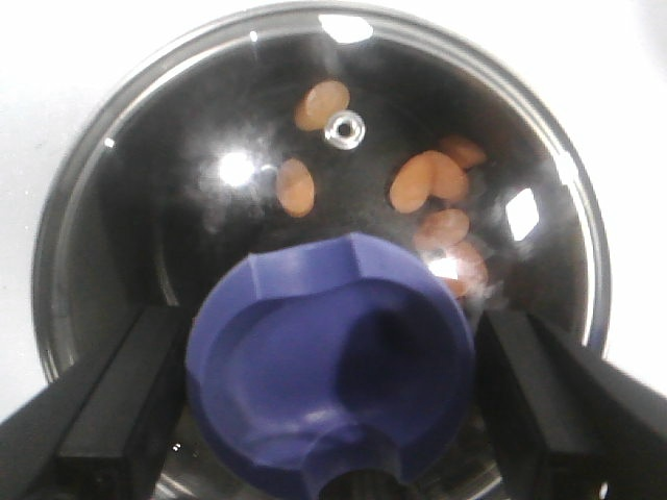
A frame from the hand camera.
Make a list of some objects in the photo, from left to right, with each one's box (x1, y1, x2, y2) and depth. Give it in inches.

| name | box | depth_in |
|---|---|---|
| glass pot lid | [33, 4, 609, 499] | 8.8 |
| orange bean | [276, 158, 315, 218] | 9.1 |
| orange bean | [294, 80, 350, 131] | 8.7 |
| orange bean | [389, 153, 434, 214] | 9.1 |
| orange bean | [413, 208, 470, 251] | 9.4 |
| orange bean | [423, 151, 469, 202] | 9.2 |
| orange bean | [439, 134, 487, 170] | 8.9 |
| orange bean | [446, 241, 489, 292] | 9.6 |

